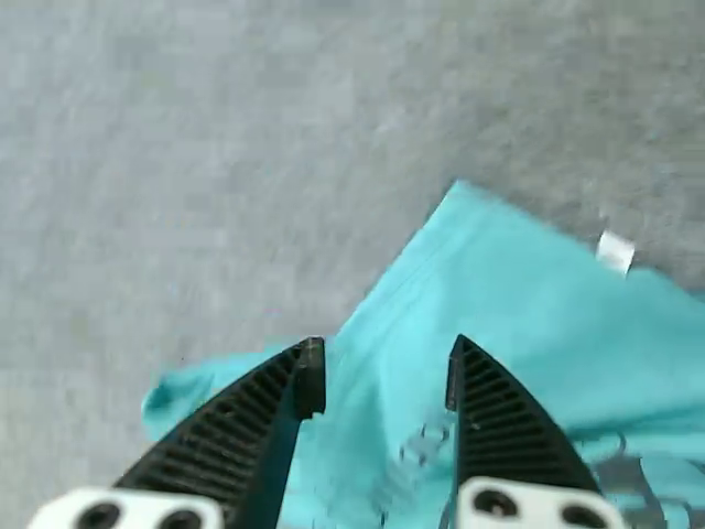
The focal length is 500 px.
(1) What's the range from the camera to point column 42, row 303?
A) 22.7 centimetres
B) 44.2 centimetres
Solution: A
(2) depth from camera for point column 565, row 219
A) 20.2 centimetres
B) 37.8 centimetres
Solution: A
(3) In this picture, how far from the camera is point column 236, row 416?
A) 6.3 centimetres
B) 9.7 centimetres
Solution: B
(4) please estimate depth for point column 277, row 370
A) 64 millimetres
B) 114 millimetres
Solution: B
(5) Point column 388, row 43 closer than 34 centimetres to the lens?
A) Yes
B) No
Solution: A
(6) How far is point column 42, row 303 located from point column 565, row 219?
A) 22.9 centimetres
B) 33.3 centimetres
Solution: A
